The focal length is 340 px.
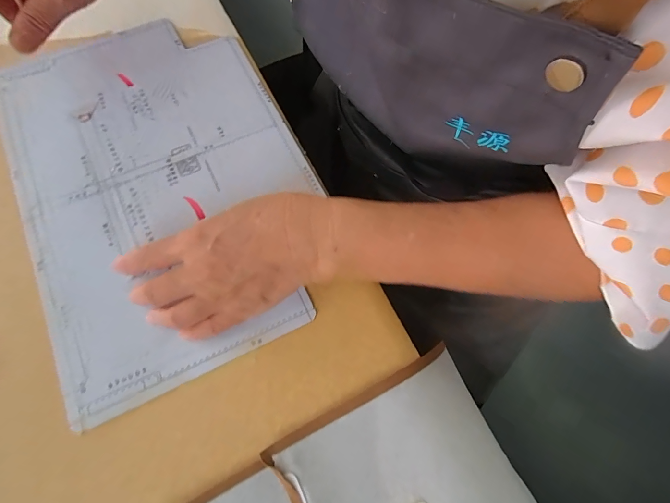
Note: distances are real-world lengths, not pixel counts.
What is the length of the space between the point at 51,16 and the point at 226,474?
382 mm

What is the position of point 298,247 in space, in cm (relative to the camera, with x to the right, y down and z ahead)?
(-2.4, -0.3, 21.4)

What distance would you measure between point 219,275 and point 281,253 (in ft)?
0.145

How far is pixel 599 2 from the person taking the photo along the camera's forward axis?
0.124m

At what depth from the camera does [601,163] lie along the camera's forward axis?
0.173 metres

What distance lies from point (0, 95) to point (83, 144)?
107 mm

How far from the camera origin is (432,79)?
181mm

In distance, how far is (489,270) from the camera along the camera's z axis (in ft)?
0.693

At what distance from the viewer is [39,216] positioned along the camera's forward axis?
283 millimetres

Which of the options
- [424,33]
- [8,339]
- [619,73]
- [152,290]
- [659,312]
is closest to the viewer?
[619,73]

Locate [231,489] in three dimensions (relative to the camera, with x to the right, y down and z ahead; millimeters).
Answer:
(-71, 162, 230)

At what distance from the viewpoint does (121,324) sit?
0.262m

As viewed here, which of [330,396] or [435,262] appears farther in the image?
[330,396]

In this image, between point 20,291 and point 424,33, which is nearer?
point 424,33

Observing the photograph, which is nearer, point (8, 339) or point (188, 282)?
point (188, 282)

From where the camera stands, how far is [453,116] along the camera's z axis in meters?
0.199

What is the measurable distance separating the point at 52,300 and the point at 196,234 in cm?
14.9

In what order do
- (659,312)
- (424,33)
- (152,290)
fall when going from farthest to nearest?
1. (152,290)
2. (659,312)
3. (424,33)

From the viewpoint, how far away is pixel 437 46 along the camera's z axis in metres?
0.159

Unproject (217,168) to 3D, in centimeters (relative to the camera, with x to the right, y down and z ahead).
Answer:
(-11.1, -7.8, 31.3)

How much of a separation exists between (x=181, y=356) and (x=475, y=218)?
23.4 centimetres

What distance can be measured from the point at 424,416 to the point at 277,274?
0.511 ft

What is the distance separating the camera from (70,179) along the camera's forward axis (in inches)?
11.64
